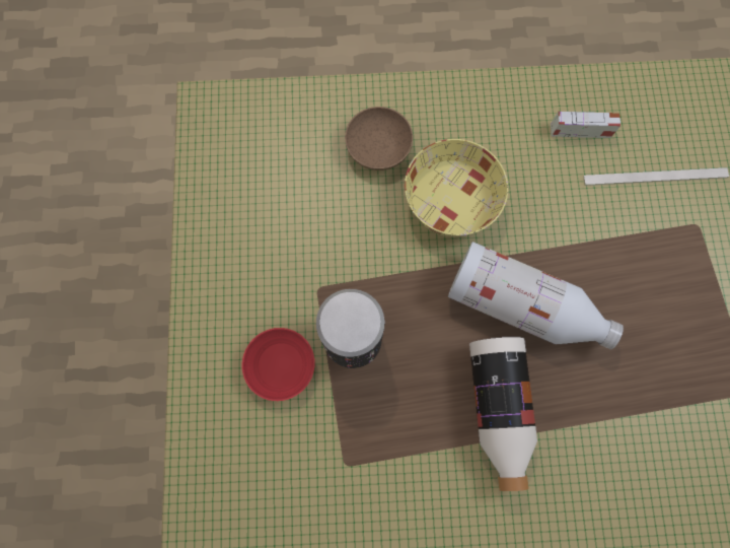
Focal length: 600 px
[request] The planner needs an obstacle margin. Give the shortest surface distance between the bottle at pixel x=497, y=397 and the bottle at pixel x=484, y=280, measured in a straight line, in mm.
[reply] 10
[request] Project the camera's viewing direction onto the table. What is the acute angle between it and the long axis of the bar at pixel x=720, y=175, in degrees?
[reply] 87
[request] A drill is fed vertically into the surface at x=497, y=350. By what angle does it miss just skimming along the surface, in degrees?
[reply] 76
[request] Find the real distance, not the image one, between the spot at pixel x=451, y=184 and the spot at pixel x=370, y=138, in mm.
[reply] 118
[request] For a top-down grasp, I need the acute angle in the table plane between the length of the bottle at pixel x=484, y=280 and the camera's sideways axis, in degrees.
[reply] 25
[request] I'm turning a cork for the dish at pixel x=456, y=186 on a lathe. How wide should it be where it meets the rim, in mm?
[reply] 117
